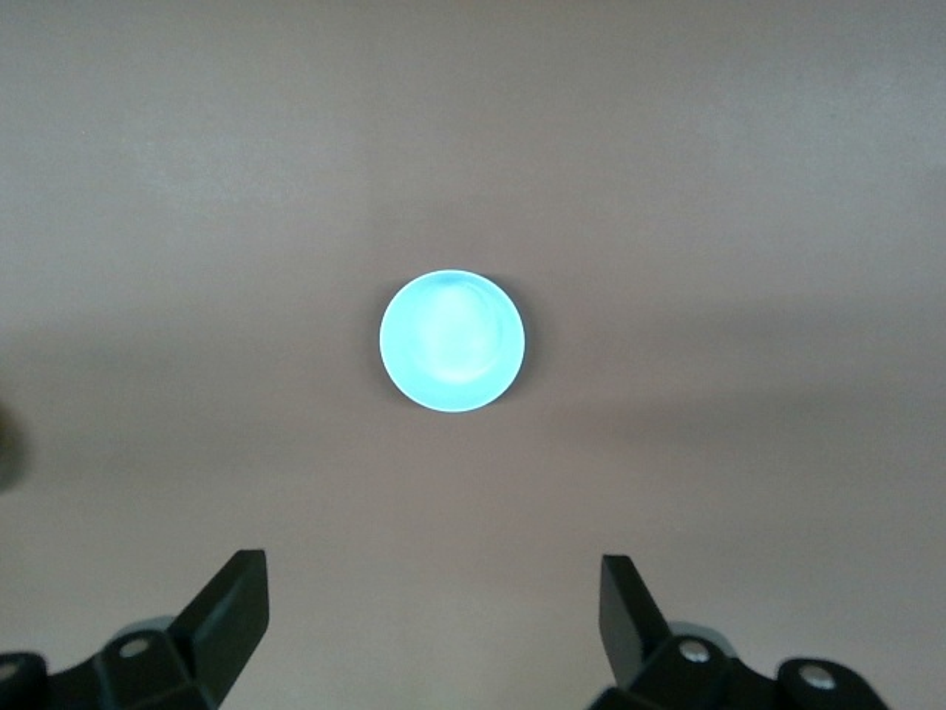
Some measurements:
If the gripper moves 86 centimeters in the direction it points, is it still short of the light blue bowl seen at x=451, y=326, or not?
no
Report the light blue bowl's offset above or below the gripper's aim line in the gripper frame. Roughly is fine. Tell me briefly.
5 centimeters up in the wrist view.
